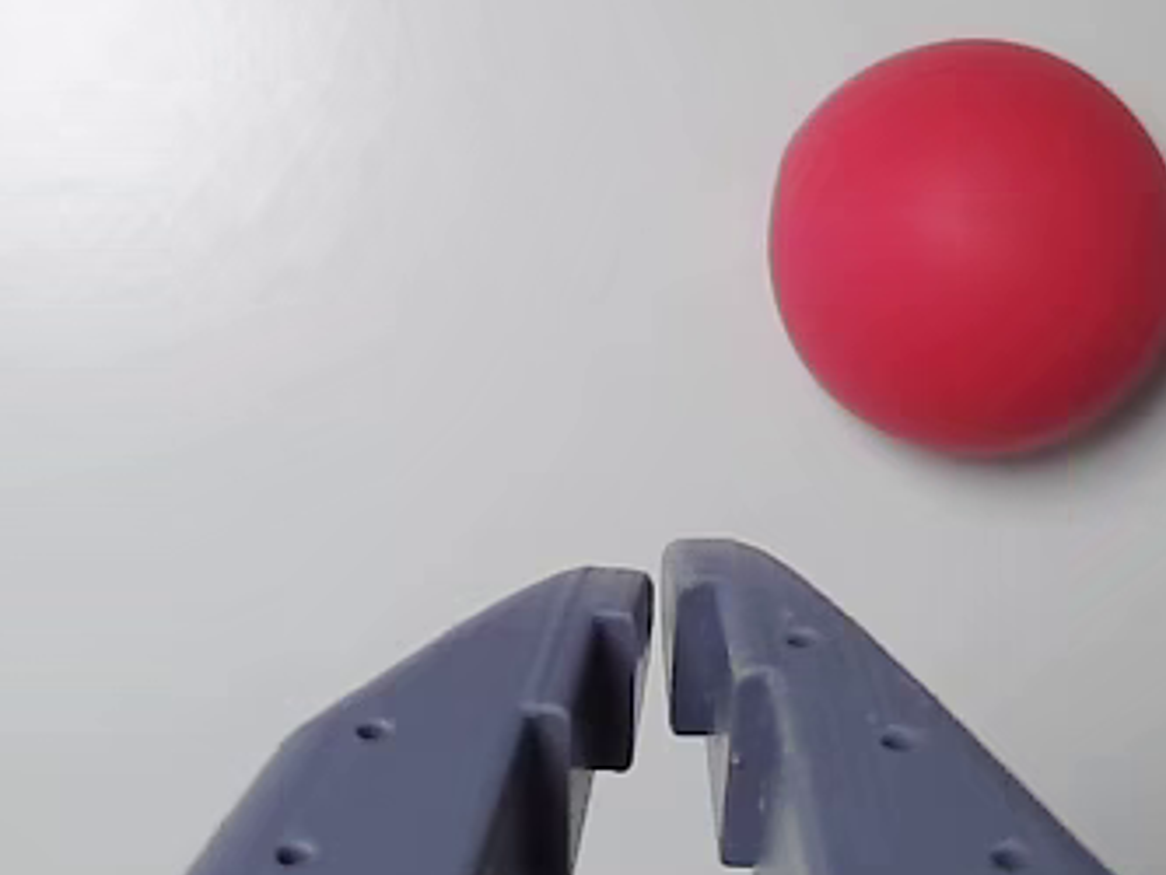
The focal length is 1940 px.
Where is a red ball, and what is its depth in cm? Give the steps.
Location: (975, 215)
Opposite edges: (978, 43), (978, 453)
Span in pixels = 453 - 43 = 410 px
Actual span ≈ 5.7 cm
Depth = focal length × actual span / span in pixels = 1940 × 5.7 / 410 = 27.0 cm
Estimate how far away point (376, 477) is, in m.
0.295
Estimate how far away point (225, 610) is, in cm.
29.3
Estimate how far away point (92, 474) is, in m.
0.294
